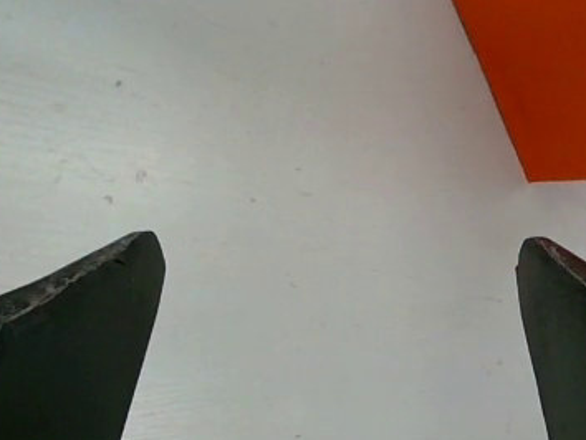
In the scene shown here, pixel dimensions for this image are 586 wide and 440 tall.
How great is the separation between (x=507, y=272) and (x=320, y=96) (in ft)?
0.758

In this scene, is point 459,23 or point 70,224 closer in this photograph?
point 70,224

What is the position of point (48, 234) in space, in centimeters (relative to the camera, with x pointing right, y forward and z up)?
(-10.6, 29.8, -0.6)

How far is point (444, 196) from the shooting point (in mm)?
469

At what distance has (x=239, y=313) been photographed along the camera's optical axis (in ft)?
1.178

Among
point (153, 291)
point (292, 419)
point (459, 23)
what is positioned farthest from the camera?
point (459, 23)

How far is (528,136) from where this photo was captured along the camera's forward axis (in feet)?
1.670

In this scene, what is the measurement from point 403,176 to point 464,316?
0.122 m

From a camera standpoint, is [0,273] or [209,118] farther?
[209,118]

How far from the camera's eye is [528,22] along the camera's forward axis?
445 millimetres

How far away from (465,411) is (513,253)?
13.3 centimetres

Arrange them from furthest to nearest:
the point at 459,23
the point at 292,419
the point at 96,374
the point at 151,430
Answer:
1. the point at 459,23
2. the point at 292,419
3. the point at 151,430
4. the point at 96,374

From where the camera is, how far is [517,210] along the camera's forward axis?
1.733 ft

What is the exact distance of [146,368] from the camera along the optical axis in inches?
12.82

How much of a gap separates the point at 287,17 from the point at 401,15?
0.340ft

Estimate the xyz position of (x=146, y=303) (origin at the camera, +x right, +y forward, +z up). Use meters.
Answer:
(-0.031, 0.146, -0.018)

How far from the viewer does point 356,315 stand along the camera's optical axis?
413mm

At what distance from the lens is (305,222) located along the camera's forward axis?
388 millimetres

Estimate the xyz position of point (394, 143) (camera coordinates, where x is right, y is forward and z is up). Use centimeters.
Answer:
(7.0, 43.6, 5.2)

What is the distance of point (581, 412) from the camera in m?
0.104

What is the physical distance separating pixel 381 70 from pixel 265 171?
120 millimetres

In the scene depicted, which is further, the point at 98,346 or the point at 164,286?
the point at 164,286

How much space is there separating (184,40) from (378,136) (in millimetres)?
148
